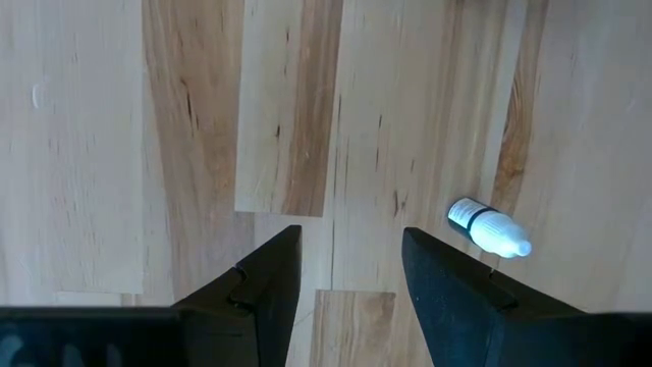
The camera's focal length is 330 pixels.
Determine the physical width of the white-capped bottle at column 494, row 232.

1.7 cm

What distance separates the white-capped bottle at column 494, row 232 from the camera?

13.9 cm

